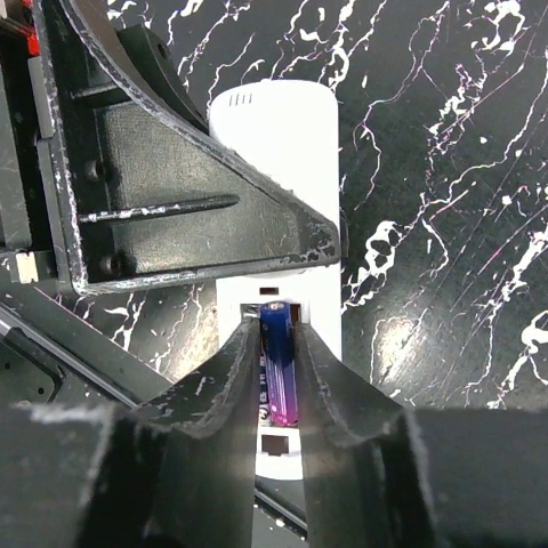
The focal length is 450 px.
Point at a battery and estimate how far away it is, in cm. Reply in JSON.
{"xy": [276, 320], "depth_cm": 14.7}
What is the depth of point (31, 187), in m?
0.14
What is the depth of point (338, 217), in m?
0.15
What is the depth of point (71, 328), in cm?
39.5
